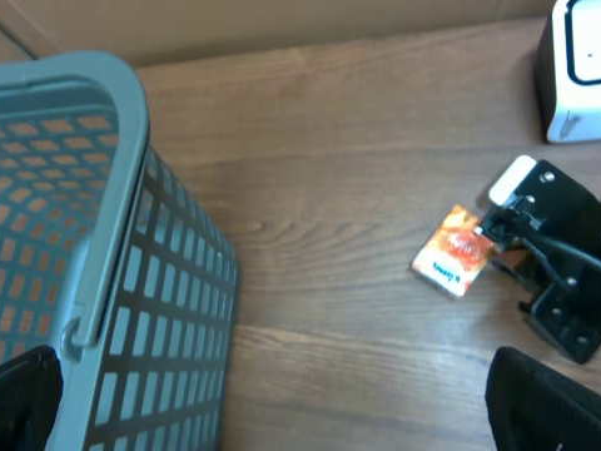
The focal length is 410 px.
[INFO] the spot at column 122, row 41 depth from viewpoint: 61cm
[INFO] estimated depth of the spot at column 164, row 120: 58cm
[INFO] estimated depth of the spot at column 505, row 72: 48cm
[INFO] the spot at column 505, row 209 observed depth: 27cm
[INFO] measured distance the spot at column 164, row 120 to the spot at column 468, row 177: 41cm
